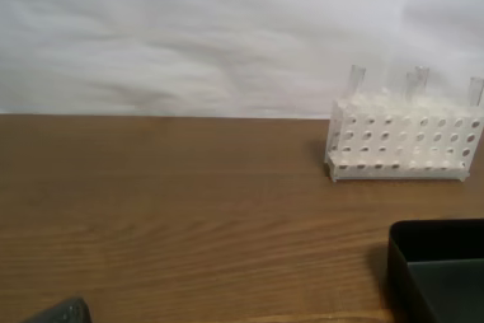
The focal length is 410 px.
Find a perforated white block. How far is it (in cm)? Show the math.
Location: (400, 139)
Edge pixels: (328, 137), (479, 137)
Size in pixels = 479 - 328 = 151 px
True size ≈ 18.4 cm
Distance = focal length * true size / size in pixels = 410 * 18.4 / 151 = 50.0 cm
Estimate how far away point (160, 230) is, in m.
0.39
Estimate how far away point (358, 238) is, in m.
0.41
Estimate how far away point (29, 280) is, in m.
0.32
